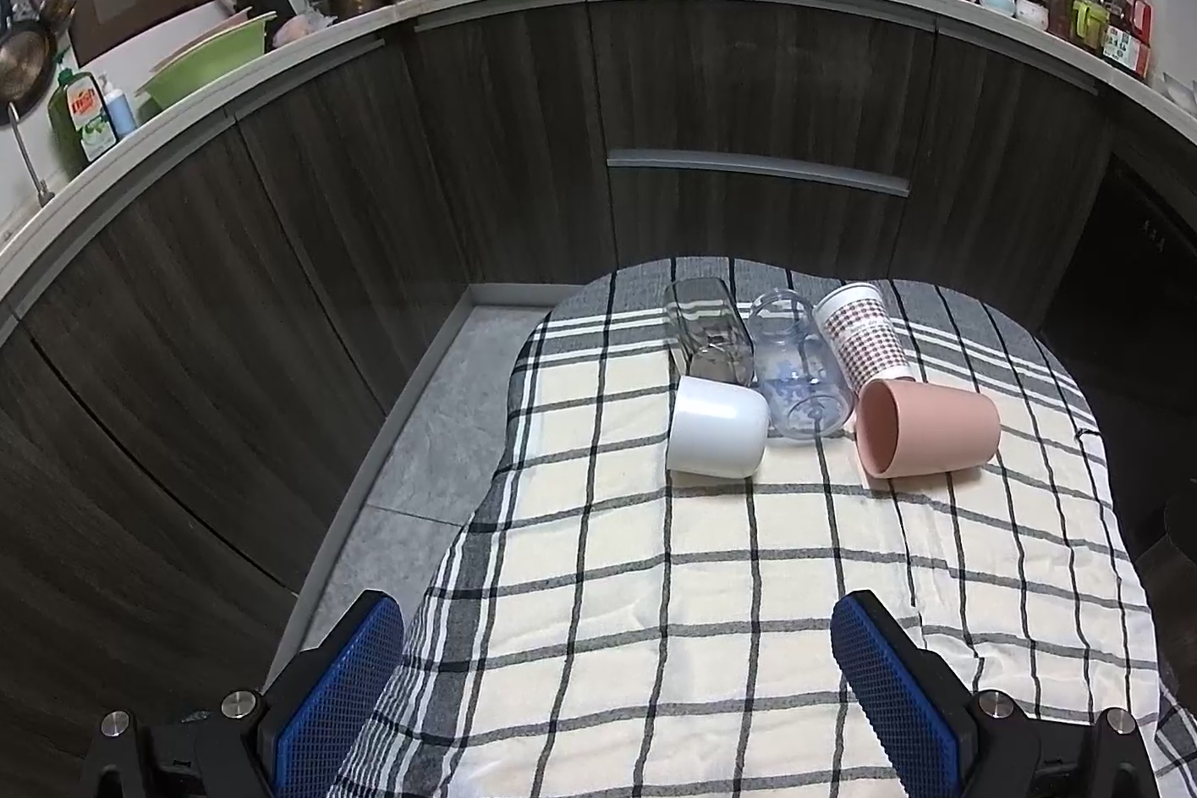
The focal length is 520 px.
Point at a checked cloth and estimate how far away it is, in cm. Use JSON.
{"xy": [615, 756], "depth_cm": 26.6}
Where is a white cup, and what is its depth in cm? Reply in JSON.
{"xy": [718, 428], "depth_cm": 33.5}
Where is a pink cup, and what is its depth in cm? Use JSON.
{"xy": [916, 428], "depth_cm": 31.5}
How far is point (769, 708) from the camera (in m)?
0.274
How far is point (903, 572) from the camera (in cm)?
31.7
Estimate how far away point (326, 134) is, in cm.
63.7
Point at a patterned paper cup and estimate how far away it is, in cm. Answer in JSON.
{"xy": [855, 321], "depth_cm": 38.7}
